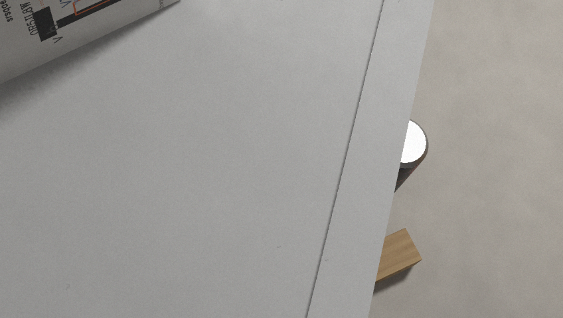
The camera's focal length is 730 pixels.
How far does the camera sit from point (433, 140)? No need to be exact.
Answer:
Approximately 84 cm.
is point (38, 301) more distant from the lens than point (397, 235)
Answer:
No.
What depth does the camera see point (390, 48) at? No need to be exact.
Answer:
Approximately 25 cm.
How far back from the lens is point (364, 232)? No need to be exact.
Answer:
Approximately 23 cm.
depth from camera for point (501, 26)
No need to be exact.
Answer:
Approximately 91 cm.
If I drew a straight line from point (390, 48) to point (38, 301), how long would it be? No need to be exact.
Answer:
Approximately 14 cm.
